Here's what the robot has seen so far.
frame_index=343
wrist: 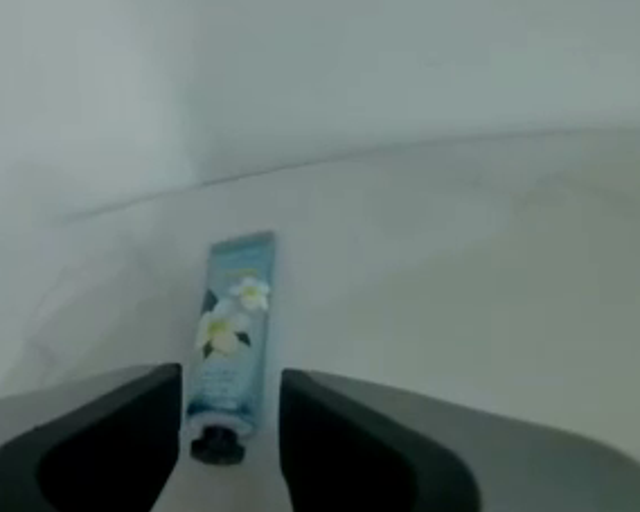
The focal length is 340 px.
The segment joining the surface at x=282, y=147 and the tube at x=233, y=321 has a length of 13.7 cm.
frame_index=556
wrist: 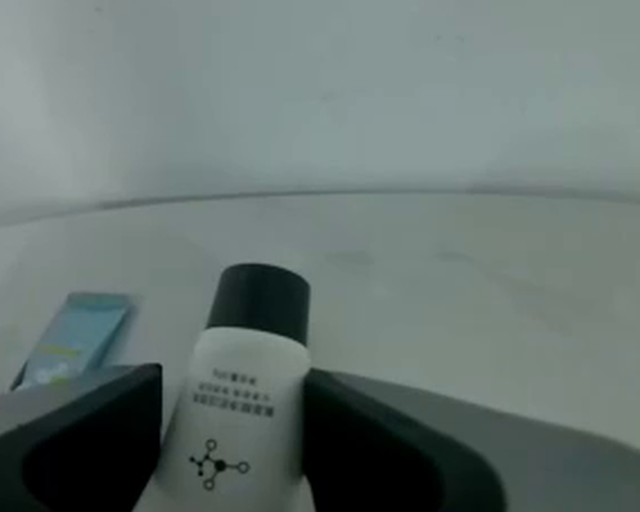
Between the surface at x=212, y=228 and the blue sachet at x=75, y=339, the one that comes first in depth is the blue sachet at x=75, y=339.
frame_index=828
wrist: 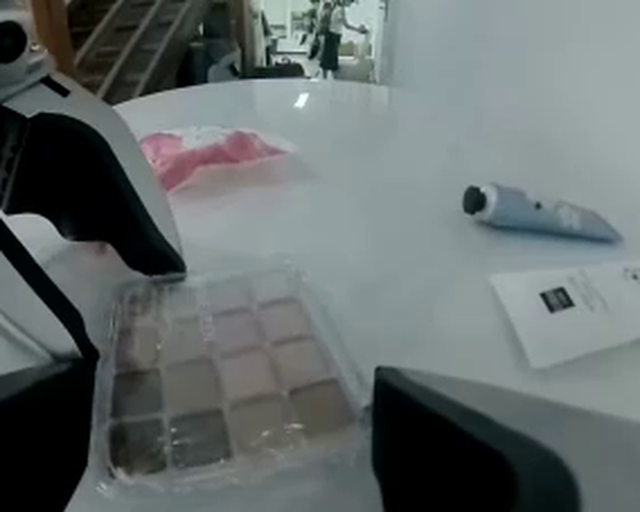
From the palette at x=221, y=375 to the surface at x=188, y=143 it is 16.6 cm.
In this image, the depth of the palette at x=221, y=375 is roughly 11.6 cm.
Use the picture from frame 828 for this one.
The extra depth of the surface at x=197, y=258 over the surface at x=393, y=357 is 3.3 cm.
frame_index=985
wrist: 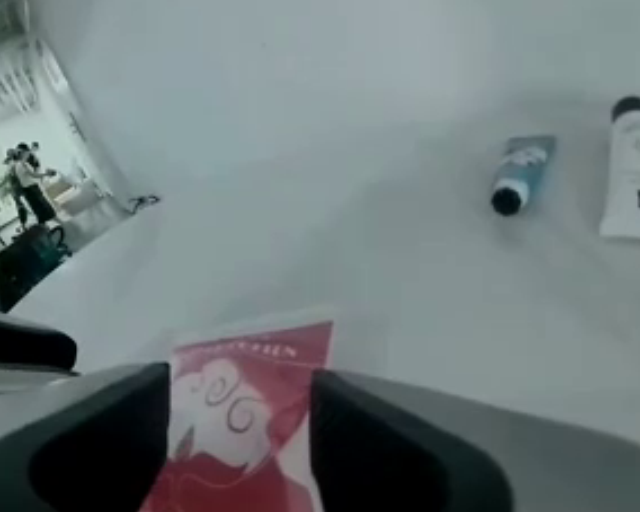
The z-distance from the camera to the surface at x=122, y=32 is 74.8 cm.
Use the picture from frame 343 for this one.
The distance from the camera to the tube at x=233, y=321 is 12.7 cm.
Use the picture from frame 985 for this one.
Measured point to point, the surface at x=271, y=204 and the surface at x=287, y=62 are 28.6 cm apart.
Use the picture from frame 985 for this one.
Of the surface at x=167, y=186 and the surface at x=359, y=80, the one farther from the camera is the surface at x=167, y=186.
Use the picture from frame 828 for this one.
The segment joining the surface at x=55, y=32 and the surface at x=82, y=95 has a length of 99.7 cm.
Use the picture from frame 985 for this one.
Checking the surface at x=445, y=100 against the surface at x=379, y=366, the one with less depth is the surface at x=379, y=366.
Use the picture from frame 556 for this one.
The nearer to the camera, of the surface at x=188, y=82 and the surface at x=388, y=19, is the surface at x=388, y=19.
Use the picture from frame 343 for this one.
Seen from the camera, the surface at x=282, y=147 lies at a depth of 22.2 cm.
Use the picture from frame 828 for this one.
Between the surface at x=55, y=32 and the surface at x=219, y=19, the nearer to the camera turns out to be the surface at x=55, y=32.
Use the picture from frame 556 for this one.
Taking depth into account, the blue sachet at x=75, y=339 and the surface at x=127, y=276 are 3.8 cm apart.
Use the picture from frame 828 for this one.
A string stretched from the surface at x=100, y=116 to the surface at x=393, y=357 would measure 16.0 cm.
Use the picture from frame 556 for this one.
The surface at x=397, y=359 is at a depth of 11.4 cm.
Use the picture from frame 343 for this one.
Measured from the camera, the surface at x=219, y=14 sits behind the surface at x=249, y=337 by 3.6 cm.
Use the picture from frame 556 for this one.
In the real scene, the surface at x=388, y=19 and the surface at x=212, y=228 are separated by 11.9 cm, point to point.
